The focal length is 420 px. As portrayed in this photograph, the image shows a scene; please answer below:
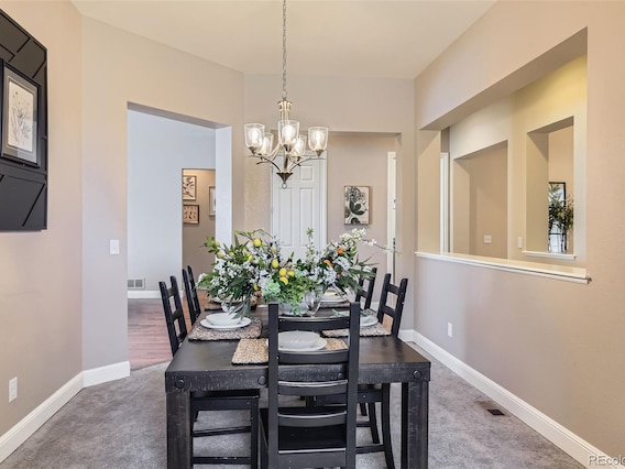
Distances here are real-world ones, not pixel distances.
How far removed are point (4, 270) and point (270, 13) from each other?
252 centimetres

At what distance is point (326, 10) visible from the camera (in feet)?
10.4

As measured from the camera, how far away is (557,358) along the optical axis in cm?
248

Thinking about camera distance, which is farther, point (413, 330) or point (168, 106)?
point (413, 330)

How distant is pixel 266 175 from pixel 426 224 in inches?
72.0

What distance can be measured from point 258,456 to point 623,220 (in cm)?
210

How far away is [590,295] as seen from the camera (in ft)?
7.30

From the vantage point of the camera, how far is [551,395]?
2523 mm

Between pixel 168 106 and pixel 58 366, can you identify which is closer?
pixel 58 366

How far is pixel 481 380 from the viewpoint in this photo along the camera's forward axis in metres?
3.29

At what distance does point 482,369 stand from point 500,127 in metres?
2.90

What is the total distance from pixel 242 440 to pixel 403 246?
2.85 m

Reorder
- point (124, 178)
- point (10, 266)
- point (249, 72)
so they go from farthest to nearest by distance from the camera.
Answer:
point (249, 72), point (124, 178), point (10, 266)

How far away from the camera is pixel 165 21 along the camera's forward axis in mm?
3379

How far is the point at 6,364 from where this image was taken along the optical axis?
233 centimetres

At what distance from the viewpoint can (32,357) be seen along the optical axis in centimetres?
260

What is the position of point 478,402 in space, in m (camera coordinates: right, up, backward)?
(1.20, -1.21, -3.06)

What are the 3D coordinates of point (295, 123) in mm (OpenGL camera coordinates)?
(-117, 756, -2876)

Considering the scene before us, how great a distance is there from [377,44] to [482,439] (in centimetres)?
322

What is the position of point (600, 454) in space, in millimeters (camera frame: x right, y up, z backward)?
(1462, -1115, -2158)

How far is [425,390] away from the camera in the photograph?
1.77 m

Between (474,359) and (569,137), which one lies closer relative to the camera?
(474,359)

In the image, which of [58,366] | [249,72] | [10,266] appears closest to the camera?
[10,266]
